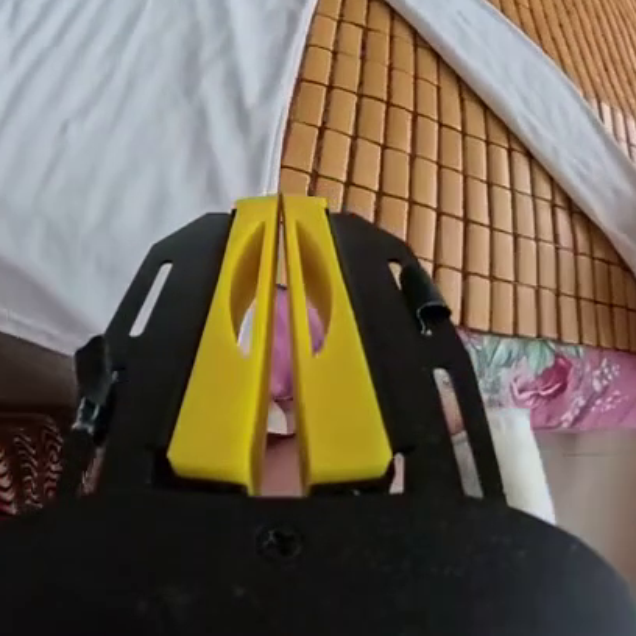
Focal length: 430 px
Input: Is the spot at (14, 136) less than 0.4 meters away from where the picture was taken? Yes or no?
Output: yes
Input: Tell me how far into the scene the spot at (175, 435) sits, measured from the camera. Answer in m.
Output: about 0.07 meters
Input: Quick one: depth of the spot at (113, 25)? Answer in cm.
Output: about 26 centimeters
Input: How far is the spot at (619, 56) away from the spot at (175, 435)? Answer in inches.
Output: about 29 inches
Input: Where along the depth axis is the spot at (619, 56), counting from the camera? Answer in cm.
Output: about 48 centimeters
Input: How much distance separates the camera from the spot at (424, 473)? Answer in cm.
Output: about 7 centimeters
